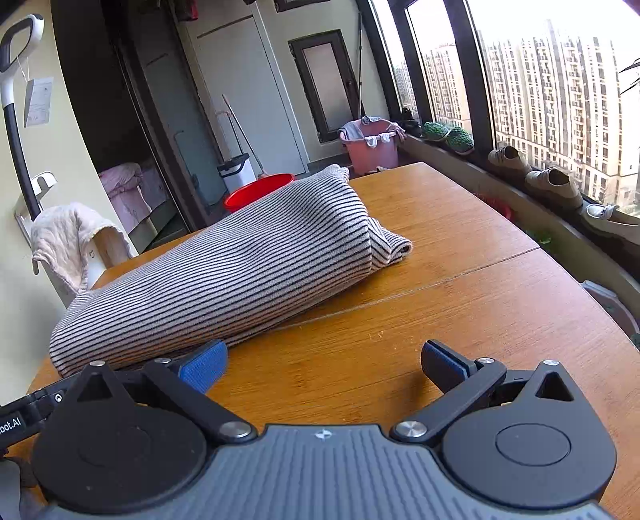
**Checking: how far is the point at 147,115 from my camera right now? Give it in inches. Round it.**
51 inches

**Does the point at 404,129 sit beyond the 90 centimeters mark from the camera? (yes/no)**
Yes

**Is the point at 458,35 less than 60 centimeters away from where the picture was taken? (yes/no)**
No

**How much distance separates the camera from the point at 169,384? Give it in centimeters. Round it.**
7 centimeters

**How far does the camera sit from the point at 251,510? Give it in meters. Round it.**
0.03 meters

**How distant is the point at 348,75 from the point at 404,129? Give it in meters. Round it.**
0.68 meters

